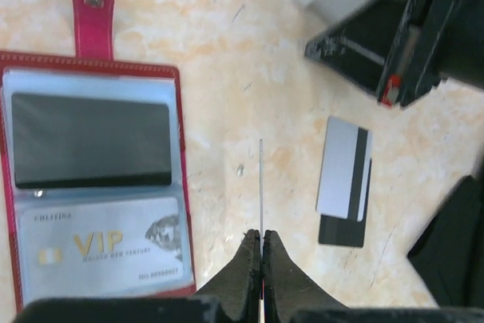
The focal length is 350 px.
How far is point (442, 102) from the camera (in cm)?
38.7
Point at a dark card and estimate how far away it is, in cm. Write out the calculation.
Location: (90, 141)
Endpoints: (89, 98), (92, 186)
Span in pixels = √((92 − 89)² + (186 − 98)²) = 88 px
Actual span ≈ 5.2 cm
Distance = focal length × actual span ÷ span in pixels = 350 × 5.2 ÷ 88 = 20.7 cm
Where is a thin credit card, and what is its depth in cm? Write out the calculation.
Location: (344, 175)
Endpoints: (340, 217), (352, 123)
Span in pixels = √((352 − 340)² + (217 − 123)²) = 95 px
Actual span ≈ 8.7 cm
Distance = focal length × actual span ÷ span in pixels = 350 × 8.7 ÷ 95 = 32.1 cm
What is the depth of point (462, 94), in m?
0.406
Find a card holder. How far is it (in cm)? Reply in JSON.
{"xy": [88, 111], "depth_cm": 20.2}
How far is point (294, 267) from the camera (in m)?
0.103
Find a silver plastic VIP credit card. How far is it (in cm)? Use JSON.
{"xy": [100, 249], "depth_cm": 20.6}
